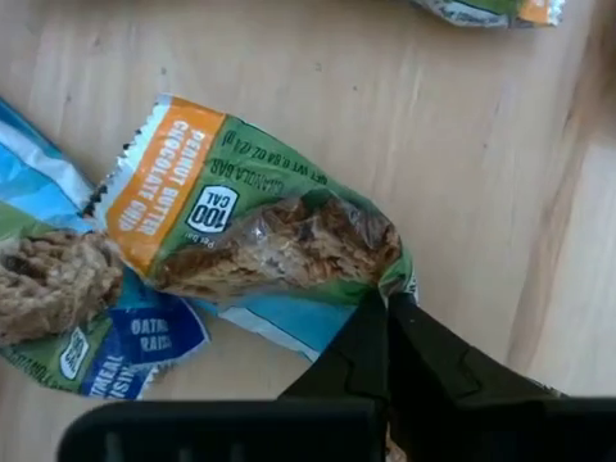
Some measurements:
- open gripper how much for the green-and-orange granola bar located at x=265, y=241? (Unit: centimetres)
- 3.9 cm
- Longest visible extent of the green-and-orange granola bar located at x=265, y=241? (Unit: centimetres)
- 5.9 cm
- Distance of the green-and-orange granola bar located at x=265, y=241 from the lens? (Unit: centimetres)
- 8.8 cm
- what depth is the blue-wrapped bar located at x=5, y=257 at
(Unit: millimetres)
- 84 mm
